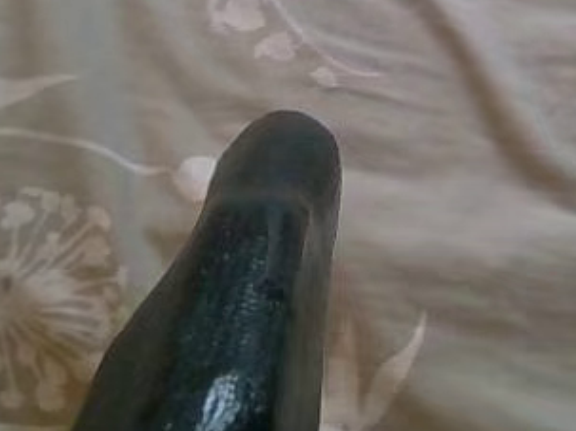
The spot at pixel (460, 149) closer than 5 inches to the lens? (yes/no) no
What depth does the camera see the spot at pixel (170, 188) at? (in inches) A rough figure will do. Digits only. 12
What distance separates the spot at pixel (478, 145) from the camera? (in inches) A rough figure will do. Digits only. 12
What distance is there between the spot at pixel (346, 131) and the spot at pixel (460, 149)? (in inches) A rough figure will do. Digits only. 2
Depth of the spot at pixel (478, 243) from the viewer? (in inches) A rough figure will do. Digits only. 11
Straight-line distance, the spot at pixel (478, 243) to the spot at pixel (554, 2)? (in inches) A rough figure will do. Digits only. 4
